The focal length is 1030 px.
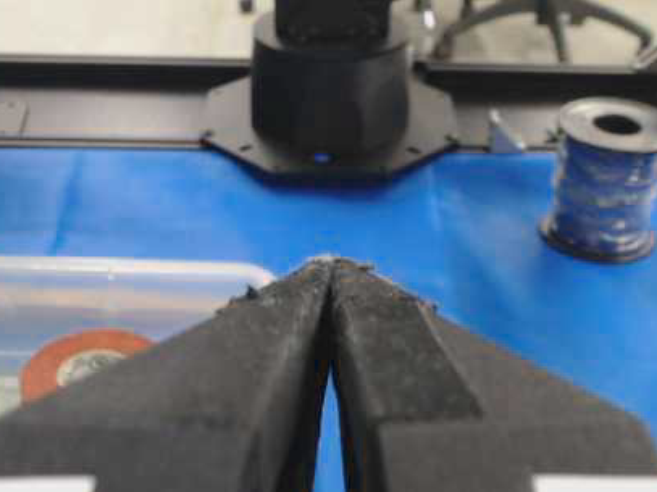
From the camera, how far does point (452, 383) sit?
0.104 meters

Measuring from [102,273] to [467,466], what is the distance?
0.461 m

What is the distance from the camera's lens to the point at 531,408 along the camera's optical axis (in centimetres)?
9.6

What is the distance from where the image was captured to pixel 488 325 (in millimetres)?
577

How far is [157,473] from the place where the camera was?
8.8 centimetres

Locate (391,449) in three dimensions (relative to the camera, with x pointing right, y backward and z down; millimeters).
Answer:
(5, -89, 18)

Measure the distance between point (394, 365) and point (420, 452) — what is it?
0.022 m

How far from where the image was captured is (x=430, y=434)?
0.298 feet

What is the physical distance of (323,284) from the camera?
15.0 centimetres

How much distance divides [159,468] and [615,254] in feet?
1.899

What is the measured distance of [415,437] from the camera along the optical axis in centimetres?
9.0

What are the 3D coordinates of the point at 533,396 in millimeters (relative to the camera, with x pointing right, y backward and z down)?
(20, -99, 15)

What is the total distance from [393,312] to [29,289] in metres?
0.437

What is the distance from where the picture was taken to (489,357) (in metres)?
0.112

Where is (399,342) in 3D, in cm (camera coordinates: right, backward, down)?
(0.8, -11.8, 1.1)

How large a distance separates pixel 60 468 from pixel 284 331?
0.130ft

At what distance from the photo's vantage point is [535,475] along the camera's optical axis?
8.5 cm

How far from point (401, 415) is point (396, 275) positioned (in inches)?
20.71
